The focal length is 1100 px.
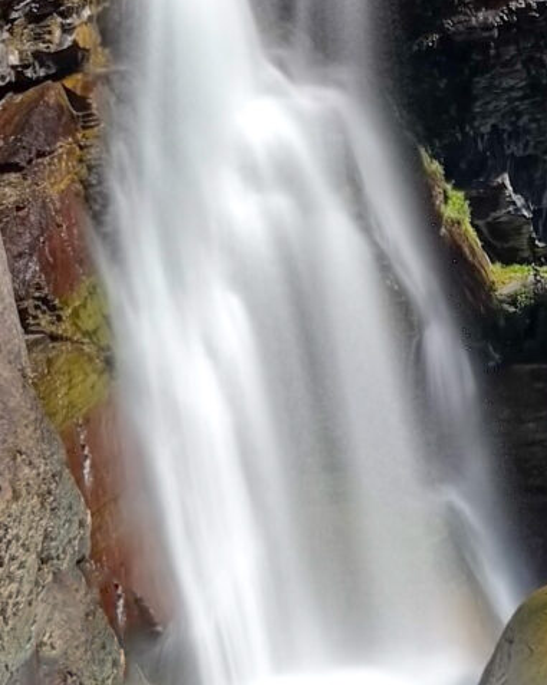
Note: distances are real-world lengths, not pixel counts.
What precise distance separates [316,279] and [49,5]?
401 centimetres

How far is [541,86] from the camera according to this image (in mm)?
15330

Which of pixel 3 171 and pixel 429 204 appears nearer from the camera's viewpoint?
pixel 3 171

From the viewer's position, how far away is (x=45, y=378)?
10133 mm

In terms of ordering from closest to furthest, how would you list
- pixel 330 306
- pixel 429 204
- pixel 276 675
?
1. pixel 276 675
2. pixel 330 306
3. pixel 429 204

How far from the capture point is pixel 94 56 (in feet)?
38.2

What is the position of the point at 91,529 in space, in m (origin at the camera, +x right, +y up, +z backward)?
(-1.60, -1.63, -9.88)

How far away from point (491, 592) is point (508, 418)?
2433mm

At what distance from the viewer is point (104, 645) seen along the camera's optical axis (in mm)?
9607

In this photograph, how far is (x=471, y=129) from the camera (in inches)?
613

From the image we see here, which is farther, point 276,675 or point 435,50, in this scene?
point 435,50

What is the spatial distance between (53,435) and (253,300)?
3.11m

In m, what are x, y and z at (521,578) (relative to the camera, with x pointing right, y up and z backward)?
(2.73, -2.57, -12.14)

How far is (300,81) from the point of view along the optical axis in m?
13.6

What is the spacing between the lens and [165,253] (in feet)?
38.0

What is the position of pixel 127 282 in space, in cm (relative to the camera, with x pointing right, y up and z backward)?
(-148, 62, -1122)

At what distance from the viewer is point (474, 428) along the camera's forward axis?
13.1 meters

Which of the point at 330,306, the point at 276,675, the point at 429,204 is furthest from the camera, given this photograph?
the point at 429,204

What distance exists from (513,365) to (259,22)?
544cm

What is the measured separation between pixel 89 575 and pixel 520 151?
9265 mm

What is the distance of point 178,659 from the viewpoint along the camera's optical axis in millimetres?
10067

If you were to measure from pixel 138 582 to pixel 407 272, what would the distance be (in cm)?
516
